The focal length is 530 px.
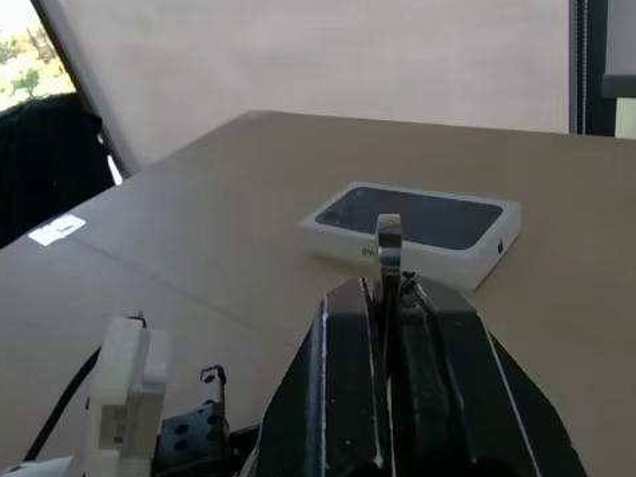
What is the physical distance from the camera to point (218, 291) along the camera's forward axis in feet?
1.560

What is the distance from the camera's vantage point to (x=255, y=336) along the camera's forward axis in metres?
0.411

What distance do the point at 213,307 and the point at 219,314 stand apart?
0.049 ft

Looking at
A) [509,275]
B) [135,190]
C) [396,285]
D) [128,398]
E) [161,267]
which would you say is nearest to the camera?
[396,285]

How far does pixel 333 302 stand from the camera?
0.261 feet

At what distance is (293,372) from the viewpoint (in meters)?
0.069

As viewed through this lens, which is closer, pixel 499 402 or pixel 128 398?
pixel 499 402

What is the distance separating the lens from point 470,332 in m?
0.072

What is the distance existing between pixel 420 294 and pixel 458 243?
331 mm

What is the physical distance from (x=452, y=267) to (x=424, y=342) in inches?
13.28

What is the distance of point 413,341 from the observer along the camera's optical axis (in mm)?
73

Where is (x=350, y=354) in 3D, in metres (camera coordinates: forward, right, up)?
(0.067, 0.004, -0.015)

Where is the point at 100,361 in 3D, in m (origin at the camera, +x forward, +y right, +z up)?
(0.216, -0.089, -0.050)

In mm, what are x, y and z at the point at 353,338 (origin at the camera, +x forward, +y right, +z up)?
(70, 5, -13)

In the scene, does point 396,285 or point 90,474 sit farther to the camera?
point 90,474

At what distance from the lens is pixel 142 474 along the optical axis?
0.729 feet

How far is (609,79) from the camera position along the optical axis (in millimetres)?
668

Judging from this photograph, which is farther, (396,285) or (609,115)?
(609,115)

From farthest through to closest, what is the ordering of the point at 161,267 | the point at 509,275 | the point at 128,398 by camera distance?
the point at 161,267
the point at 509,275
the point at 128,398

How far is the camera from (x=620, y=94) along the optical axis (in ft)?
2.198

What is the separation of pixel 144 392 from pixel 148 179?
0.606 metres

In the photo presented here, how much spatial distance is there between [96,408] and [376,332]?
0.172 meters
